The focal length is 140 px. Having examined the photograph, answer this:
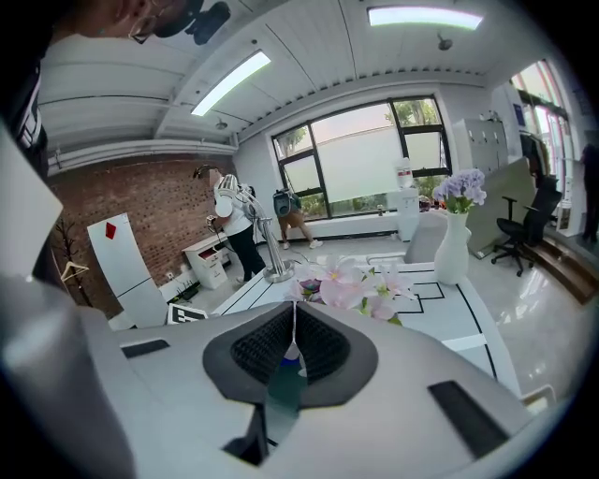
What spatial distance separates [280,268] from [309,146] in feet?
9.884

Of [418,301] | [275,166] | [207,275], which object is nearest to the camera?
[418,301]

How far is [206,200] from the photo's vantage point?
2.660 m

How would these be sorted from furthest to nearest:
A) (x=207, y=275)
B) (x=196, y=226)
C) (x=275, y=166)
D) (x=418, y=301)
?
(x=275, y=166) → (x=196, y=226) → (x=207, y=275) → (x=418, y=301)

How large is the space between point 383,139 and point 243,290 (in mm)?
3202

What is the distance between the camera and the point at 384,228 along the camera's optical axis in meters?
2.463

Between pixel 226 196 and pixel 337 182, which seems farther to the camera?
pixel 337 182

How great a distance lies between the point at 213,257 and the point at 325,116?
342.7 centimetres

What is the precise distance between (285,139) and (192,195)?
2.365 metres

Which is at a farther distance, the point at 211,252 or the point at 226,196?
the point at 211,252

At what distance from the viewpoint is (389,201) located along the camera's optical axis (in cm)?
252.1

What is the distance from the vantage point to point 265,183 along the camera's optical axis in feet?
10.461

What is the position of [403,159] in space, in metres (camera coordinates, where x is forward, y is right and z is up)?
(1.715, 1.616, 1.167)

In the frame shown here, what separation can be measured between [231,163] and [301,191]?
6.597 ft

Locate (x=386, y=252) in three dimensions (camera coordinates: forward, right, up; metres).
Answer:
(2.008, 1.380, -0.260)

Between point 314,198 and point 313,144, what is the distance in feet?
3.884

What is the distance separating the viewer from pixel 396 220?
7.569 ft

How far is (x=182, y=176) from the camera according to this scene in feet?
7.135

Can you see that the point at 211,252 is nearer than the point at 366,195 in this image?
Yes

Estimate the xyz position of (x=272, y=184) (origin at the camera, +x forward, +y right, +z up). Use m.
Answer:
(3.122, -0.585, 1.172)

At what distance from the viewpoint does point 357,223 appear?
2641 mm

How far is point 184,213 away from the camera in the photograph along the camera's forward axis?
7.368ft

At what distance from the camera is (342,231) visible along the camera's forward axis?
2.836 meters
